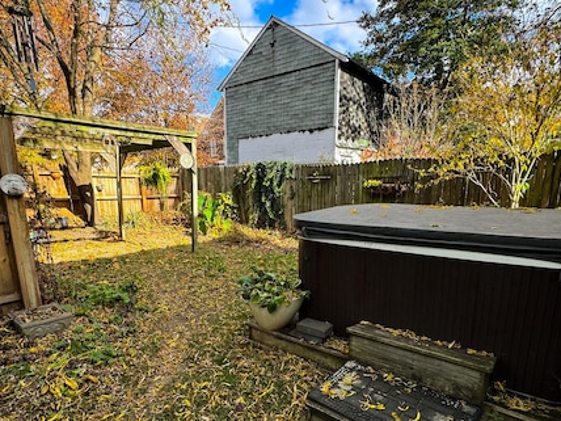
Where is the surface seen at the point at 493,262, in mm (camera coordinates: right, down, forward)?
(1305, 336, 2029)

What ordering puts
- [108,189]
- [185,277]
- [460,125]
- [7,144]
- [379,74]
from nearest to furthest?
[7,144] < [185,277] < [460,125] < [108,189] < [379,74]

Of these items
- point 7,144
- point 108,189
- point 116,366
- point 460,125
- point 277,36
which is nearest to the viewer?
point 116,366

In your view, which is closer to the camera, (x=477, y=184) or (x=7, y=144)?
(x=7, y=144)

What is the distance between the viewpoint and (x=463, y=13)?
13.5 m

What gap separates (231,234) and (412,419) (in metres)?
6.91

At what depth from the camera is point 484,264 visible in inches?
81.5

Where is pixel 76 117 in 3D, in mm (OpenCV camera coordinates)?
(-3032, -1334, 5083)

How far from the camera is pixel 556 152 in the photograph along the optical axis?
535cm

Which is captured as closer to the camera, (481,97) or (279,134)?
(481,97)

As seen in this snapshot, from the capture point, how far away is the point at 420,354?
2.06m

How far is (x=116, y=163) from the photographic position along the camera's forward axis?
7.89 metres

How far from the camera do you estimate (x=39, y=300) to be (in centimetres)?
335

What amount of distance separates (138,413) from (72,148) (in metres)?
5.12

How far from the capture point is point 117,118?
13.5 m

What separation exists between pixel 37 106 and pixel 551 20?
1087 centimetres

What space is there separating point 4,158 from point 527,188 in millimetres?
7011

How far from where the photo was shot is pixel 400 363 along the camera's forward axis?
214 centimetres

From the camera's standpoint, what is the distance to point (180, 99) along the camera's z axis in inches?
622

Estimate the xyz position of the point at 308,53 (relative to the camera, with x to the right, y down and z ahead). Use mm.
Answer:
(935, -5201, 12039)

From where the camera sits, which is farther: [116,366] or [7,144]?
[7,144]

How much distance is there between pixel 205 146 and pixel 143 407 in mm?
22267

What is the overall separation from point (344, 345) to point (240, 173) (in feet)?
24.4
